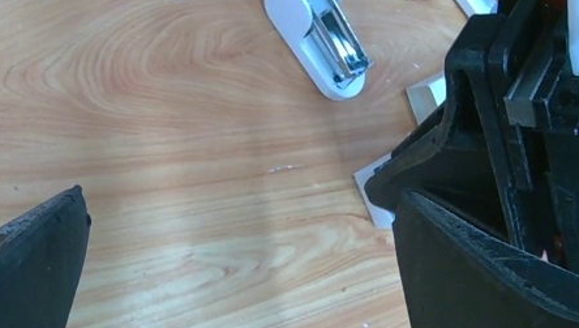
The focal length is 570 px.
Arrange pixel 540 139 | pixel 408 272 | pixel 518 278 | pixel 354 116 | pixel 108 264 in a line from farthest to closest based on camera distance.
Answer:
pixel 354 116 > pixel 108 264 > pixel 540 139 > pixel 408 272 > pixel 518 278

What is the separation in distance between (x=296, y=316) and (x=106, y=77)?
129 mm

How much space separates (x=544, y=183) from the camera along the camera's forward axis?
17.9cm

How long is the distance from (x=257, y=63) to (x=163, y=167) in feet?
0.222

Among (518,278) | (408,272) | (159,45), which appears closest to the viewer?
(518,278)

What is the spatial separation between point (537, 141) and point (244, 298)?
12.9 centimetres

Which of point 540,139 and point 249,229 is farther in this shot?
point 249,229

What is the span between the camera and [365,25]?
0.298 meters

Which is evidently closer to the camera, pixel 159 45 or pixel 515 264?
pixel 515 264

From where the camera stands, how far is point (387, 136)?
296 mm

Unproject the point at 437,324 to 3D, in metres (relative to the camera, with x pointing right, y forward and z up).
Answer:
(0.030, 0.120, -0.033)

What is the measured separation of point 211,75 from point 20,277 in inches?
6.02

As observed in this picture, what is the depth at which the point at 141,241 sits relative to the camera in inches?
8.41

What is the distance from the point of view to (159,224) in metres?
0.219

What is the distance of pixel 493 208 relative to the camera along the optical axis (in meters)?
0.206

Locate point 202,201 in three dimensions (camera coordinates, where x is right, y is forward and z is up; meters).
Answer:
(-0.036, 0.231, -0.015)

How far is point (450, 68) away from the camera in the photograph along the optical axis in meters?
0.157

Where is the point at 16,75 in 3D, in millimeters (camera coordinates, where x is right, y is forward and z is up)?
(-99, 194, 32)

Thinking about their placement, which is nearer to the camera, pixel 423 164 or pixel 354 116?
pixel 423 164

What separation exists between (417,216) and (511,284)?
43 millimetres

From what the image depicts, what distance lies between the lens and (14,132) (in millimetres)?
192

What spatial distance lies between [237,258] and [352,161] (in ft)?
0.260

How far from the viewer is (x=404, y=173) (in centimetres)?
22.6
